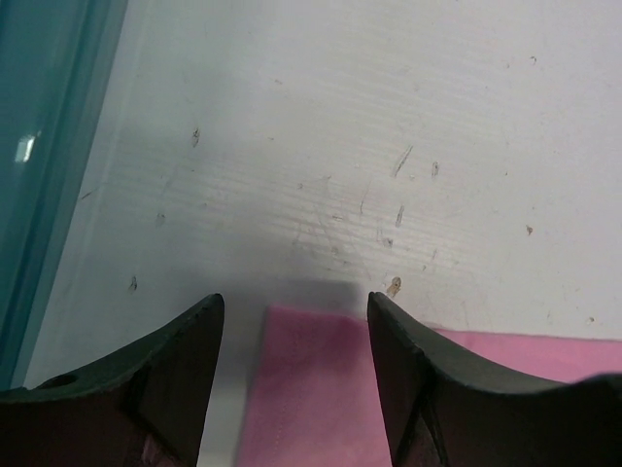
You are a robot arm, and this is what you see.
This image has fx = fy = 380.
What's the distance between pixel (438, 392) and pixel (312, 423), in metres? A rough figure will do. 0.11 m or so.
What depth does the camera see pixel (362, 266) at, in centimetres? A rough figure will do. About 16 cm from the camera.
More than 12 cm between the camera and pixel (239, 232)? yes
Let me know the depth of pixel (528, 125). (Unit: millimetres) That's 173 mm.
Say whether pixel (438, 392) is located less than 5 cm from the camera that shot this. no
